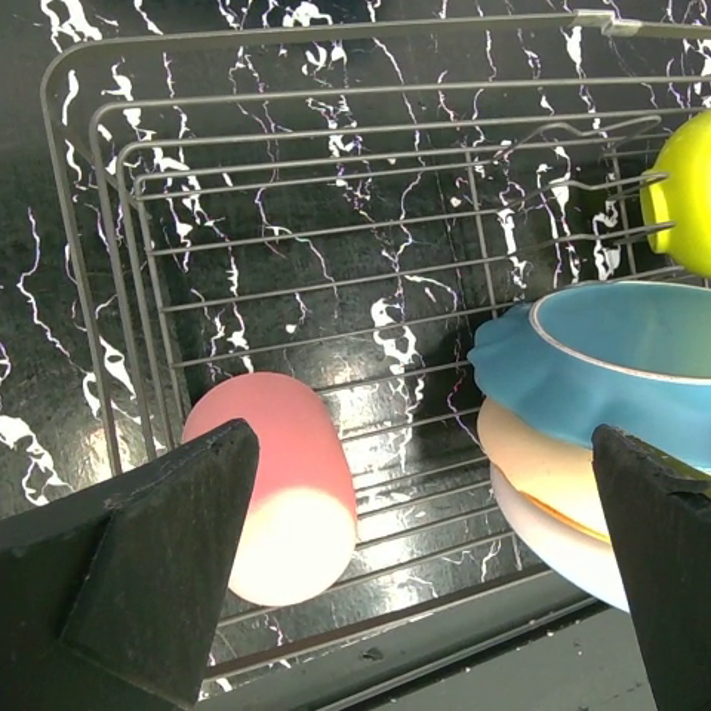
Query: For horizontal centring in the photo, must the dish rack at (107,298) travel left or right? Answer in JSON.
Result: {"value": "right"}
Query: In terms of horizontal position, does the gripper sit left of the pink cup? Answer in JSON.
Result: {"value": false}
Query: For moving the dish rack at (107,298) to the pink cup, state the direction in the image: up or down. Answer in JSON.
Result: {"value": "down"}
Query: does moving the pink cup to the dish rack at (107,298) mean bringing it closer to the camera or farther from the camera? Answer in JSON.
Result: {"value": "farther"}
